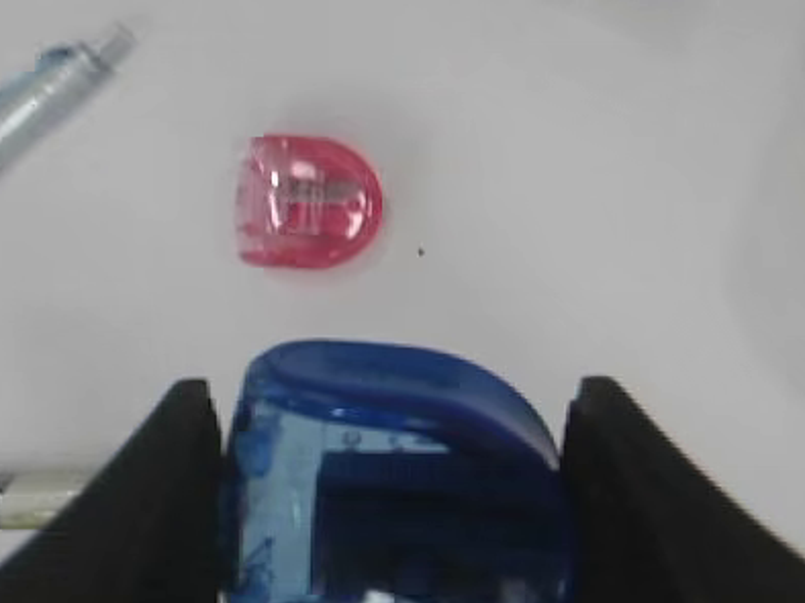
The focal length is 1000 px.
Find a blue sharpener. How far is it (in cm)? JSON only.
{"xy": [395, 522], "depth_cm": 10.1}
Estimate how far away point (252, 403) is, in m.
0.106
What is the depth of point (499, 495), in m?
0.102
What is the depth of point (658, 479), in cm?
9.1
